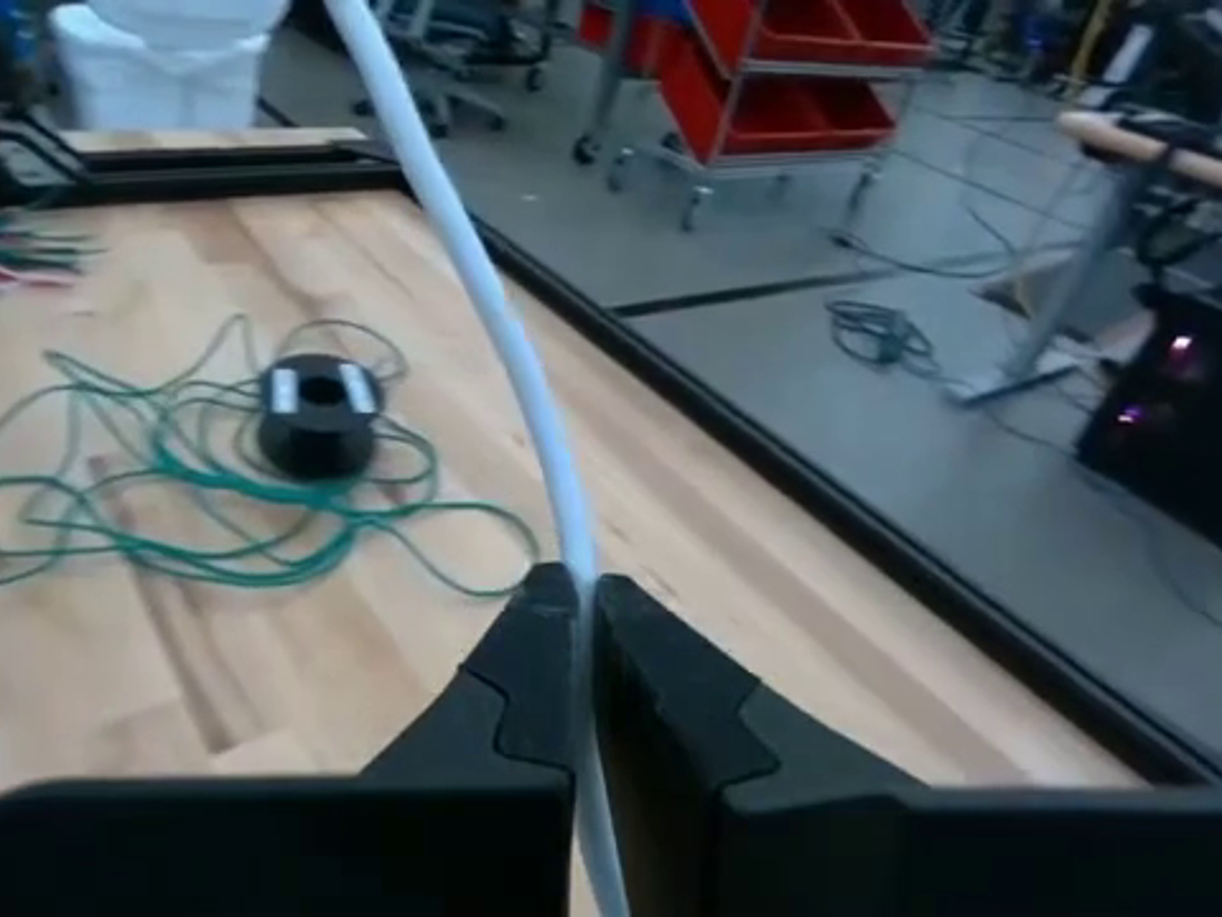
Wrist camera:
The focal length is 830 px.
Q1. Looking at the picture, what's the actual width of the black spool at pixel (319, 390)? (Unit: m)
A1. Approximately 0.055 m.

